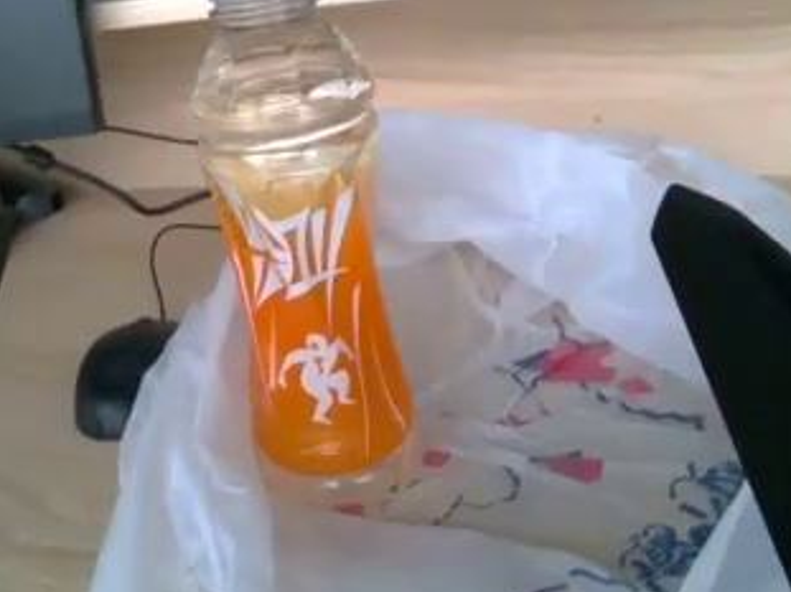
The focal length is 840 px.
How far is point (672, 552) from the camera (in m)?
0.305
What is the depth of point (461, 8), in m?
0.589
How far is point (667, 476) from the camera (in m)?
0.343
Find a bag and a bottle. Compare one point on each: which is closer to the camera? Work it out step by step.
Bag: pixel (565, 547), depth ≈ 31.6 cm
Bottle: pixel (283, 107), depth ≈ 28.5 cm
Comparison: 28.5 < 31.6
Closer: bottle
